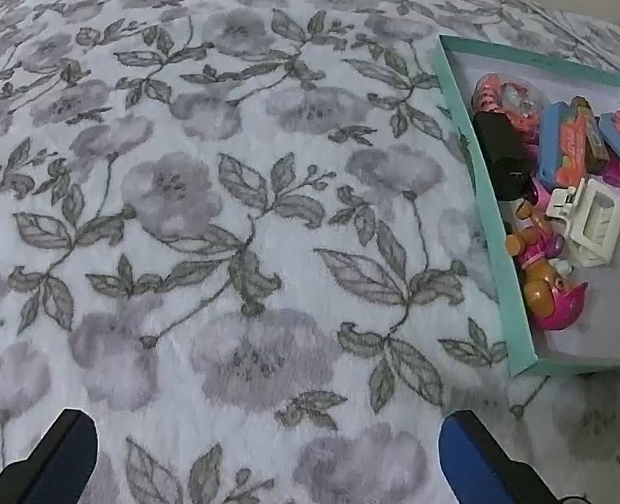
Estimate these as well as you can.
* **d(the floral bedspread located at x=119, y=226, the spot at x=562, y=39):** 523 mm
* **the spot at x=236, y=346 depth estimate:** 238 mm
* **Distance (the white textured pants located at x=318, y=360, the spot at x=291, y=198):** Not in the image
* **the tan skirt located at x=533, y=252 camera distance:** Tan skirt not found
